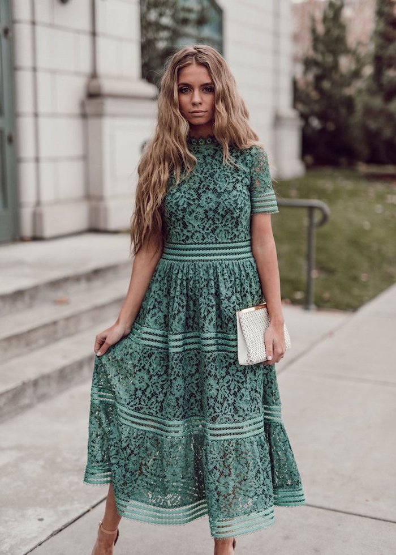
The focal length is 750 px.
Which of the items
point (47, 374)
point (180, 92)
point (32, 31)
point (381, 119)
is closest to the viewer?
point (180, 92)

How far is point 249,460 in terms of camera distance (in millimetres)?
2512

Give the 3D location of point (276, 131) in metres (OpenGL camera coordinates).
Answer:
(1.60, 2.98, -15.25)

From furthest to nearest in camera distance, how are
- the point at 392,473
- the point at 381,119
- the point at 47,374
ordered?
1. the point at 381,119
2. the point at 47,374
3. the point at 392,473

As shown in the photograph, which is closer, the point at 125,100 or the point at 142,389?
the point at 142,389

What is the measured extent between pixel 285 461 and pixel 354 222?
8.23m

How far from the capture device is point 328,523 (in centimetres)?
320

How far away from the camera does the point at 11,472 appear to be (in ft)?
12.0

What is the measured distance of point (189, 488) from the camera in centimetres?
257

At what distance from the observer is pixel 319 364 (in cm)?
543

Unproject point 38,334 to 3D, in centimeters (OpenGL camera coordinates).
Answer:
(-108, -39, -507)

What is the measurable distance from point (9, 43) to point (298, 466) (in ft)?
16.8

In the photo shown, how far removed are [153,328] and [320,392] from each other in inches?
99.7

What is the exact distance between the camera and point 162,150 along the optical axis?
2518 millimetres

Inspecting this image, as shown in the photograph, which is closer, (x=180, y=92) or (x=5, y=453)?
(x=180, y=92)

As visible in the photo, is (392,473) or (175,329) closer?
(175,329)

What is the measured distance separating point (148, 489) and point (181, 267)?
0.78m

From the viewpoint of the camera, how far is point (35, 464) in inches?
148

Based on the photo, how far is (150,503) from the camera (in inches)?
102

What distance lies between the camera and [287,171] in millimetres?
15406

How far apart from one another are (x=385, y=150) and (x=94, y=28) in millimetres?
13780

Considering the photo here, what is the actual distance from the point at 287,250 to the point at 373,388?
4.19 metres

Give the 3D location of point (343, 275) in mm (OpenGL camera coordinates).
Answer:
(1637, 22, -8438)
